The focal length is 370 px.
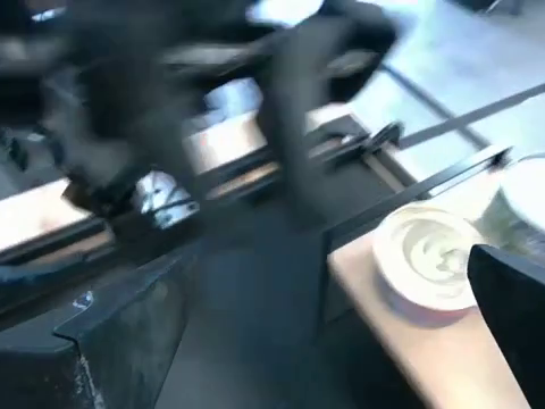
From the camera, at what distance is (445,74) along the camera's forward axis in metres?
2.140

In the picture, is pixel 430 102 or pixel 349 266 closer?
pixel 349 266

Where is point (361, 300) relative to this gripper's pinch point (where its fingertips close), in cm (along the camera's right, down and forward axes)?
(5.0, 5.7, 18.0)

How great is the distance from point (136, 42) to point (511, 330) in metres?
0.136

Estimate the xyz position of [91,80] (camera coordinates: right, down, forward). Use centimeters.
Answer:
(-6.3, -4.4, 13.5)

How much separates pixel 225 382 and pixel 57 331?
37.2 centimetres

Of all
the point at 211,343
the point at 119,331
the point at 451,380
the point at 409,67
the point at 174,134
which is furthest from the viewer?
the point at 409,67

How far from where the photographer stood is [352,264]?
0.303 m

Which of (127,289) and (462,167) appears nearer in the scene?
(127,289)

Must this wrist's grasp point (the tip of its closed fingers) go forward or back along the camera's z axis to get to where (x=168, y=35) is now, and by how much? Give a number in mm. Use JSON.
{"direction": "forward", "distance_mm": 24}

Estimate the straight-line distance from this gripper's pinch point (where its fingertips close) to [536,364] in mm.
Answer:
52

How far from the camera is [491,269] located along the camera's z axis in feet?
0.297

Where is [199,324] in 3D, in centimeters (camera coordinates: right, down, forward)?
(-8.4, 13.9, 44.1)

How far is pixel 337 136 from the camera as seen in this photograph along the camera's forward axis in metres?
0.603

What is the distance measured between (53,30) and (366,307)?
0.833ft

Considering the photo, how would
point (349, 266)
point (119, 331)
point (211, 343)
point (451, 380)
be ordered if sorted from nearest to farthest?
point (119, 331) → point (451, 380) → point (349, 266) → point (211, 343)

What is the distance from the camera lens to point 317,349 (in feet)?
1.338

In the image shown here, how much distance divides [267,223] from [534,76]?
7.717ft

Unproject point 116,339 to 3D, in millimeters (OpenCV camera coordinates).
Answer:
(-29, 25, 71)

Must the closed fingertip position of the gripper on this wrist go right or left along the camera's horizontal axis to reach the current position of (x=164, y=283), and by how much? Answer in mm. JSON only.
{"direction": "left", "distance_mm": 46}

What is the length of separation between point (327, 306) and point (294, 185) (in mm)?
330

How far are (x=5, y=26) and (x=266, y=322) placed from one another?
371 millimetres

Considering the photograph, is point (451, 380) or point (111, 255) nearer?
point (451, 380)

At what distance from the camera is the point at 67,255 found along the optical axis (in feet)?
1.647

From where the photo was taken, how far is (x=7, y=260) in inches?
19.52

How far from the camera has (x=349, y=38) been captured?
162 mm

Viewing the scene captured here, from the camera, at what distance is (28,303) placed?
47.9 cm
